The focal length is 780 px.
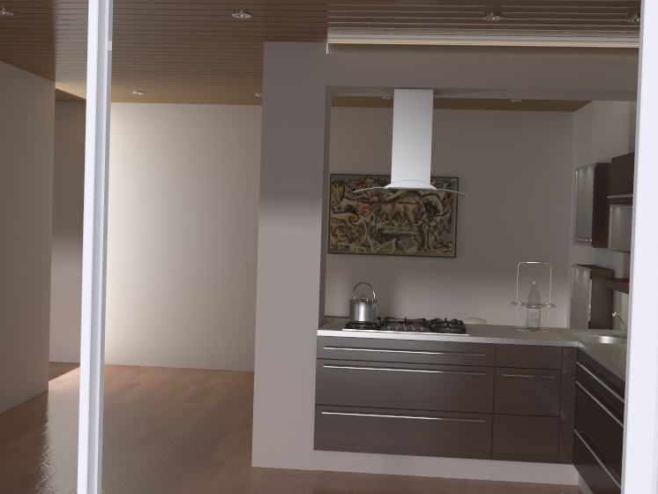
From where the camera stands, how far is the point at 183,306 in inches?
317

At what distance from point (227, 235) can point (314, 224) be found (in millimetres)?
3187

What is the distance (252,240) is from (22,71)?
8.97 ft

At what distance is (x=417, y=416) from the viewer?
4.81 m

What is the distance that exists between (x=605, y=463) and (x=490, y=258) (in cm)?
384

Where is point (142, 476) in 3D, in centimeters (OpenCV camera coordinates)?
(-113, 139, 478)

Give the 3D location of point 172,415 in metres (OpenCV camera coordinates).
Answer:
(-1.23, 1.33, 6.19)

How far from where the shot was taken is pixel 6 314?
20.2 feet

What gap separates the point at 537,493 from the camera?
468cm

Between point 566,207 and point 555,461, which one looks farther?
point 566,207

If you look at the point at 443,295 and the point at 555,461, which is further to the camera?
the point at 443,295

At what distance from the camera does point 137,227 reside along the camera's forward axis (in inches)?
317

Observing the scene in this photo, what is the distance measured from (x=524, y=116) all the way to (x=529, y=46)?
2.94 meters

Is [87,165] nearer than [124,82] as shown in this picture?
Yes

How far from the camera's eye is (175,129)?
798cm

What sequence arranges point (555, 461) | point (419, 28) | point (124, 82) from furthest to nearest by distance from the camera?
1. point (124, 82)
2. point (555, 461)
3. point (419, 28)

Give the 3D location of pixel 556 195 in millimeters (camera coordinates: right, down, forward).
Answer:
(2231, -507, 7649)

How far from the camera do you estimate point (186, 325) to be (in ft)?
26.4

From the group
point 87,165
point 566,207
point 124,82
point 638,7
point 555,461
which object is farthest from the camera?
point 566,207

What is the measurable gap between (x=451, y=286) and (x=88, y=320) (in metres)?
6.47

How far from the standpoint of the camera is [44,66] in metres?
6.07

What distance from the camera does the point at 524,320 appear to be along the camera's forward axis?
772cm

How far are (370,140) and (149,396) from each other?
323 centimetres
